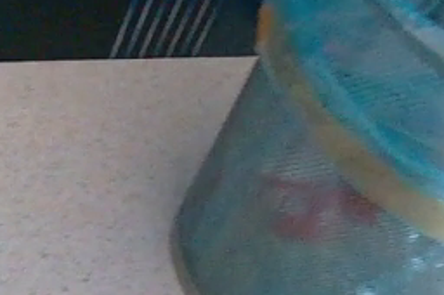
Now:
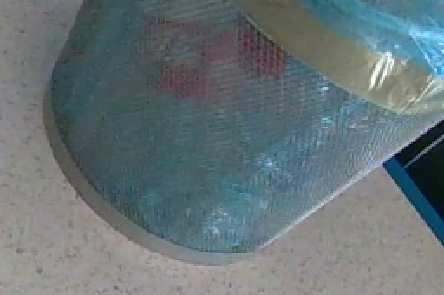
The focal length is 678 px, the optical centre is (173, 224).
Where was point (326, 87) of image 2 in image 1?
[416, 235]
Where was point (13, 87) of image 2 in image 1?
[145, 225]
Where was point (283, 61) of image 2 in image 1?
[379, 215]
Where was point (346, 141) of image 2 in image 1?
[434, 277]
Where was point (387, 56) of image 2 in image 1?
out of view
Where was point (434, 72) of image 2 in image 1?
out of view
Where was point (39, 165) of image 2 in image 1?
[167, 291]
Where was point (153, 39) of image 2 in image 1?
[269, 192]
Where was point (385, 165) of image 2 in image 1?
out of view
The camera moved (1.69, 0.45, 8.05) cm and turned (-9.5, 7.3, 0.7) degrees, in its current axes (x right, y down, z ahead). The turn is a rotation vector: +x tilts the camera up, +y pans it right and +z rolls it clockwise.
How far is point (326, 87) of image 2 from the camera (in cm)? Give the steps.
Same point in image 1: (416, 235)
Lens distortion: small
Without the rotation = (416, 235) rotated by (9.5, -7.3, -0.7) degrees = (324, 121)
Parallax in y = 121 - 87 = 34 px
Pixels from centre = 121 - 224 = -103 px
Depth = (focal length × move down - pixels from centre × move ahead) / parallax = (678 × 0.45 - (-103) × 8.05) / 34 = (305.1 - (-829.15)) / 34 = 1134.25 / 34 = 33.4 cm
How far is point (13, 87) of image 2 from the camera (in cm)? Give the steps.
Same point in image 1: (145, 225)
Lens distortion: small
Without the rotation = (145, 225) rotated by (9.5, -7.3, -0.7) degrees = (56, 112)
Parallax in x = 56 - 13 = 43 px
Pixels from centre = 56 - 173 = -117 px
Depth = (focal length × move right - pixels from centre × move ahead) / parallax = (678 × 1.69 - (-117) × 8.05) / 43 = (1145.82 - (-941.85)) / 43 = 2087.67 / 43 = 48.6 cm
